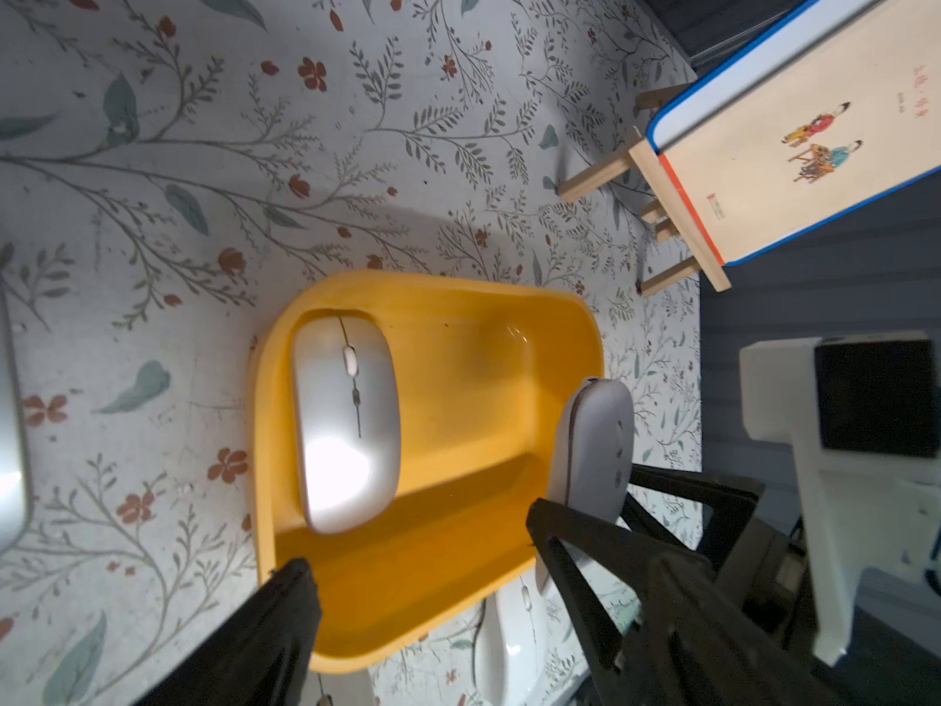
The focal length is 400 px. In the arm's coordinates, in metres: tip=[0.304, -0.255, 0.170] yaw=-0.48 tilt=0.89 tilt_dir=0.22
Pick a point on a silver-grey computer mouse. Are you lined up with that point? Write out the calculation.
Silver-grey computer mouse: at (347, 413)
Spot straight below the gripper: (292, 478)
Gap right in the picture ≈ 0.024 m
Gap up in the picture ≈ 0.027 m
Picture right, in the arm's axes = (cos(yaw), sin(yaw)) = (cos(-0.48), sin(-0.48)) = (0.887, -0.462)
Picture up, in the arm's axes = (-sin(yaw), cos(yaw)) = (0.462, 0.887)
Move = gap right * picture right + gap up * picture up = 0.024 * (0.887, -0.462) + 0.027 * (0.462, 0.887) = (0.034, 0.013) m
Target = tip + move = (0.304, -0.255) + (0.034, 0.013) = (0.338, -0.242) m
Length of the move = sqrt(0.034^2 + 0.013^2) = 0.036 m
Lined up (within 0.02 m)? 0.036 >= 0.02, so no
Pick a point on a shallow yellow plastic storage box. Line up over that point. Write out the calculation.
Shallow yellow plastic storage box: at (497, 349)
Spot straight below the gripper: (292, 478)
Gap right in the picture ≈ 0.156 m
Gap up in the picture ≈ 0.064 m
Picture right, in the arm's axes = (cos(yaw), sin(yaw)) = (cos(-0.48), sin(-0.48)) = (0.887, -0.462)
Picture up, in the arm's axes = (-sin(yaw), cos(yaw)) = (0.462, 0.887)
Move = gap right * picture right + gap up * picture up = 0.156 * (0.887, -0.462) + 0.064 * (0.462, 0.887) = (0.168, -0.015) m
Target = tip + move = (0.304, -0.255) + (0.168, -0.015) = (0.472, -0.270) m
Length of the move = sqrt(0.168^2 + (-0.015)^2) = 0.169 m
Already lined up (within 0.02 m)? 0.169 >= 0.02, so no
